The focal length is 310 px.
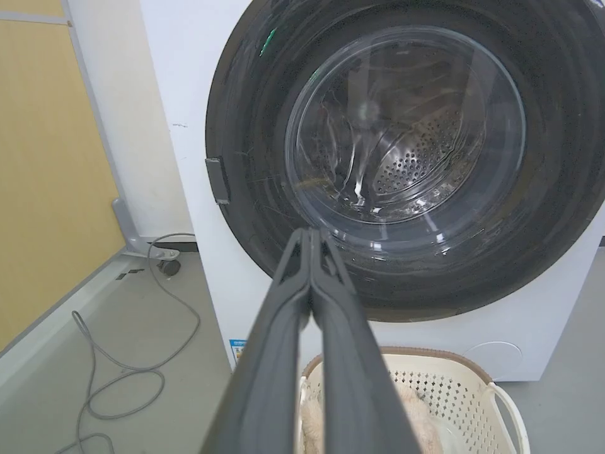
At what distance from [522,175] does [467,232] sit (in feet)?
0.34

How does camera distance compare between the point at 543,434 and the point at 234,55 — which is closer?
the point at 234,55

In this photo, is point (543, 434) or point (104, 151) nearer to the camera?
point (543, 434)

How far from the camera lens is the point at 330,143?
1.419 ft

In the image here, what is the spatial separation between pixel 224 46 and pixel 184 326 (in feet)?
2.35

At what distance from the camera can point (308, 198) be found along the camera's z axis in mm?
462

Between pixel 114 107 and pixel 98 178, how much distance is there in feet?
0.73

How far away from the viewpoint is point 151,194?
1061 millimetres

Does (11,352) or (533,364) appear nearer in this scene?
(533,364)

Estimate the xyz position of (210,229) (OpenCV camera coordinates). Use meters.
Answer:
(-0.142, 0.005, 0.477)

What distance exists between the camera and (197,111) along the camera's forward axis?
395 mm

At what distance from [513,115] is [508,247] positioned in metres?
0.17

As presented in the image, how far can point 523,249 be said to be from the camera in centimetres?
39.4

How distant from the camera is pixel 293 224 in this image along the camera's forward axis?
0.45 m

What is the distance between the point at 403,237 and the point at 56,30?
0.99 m

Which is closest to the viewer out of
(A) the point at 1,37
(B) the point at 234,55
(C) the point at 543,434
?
(B) the point at 234,55

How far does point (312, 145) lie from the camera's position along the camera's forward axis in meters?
0.43

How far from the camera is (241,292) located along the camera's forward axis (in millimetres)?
531

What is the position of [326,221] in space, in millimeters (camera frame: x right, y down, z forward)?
(36, -8, 476)

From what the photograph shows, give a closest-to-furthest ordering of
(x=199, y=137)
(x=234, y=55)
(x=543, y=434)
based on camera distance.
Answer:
(x=234, y=55) → (x=199, y=137) → (x=543, y=434)

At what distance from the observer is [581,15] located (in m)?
0.26

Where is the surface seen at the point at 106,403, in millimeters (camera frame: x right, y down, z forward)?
(-417, 374, 663)

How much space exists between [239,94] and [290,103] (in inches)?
2.60
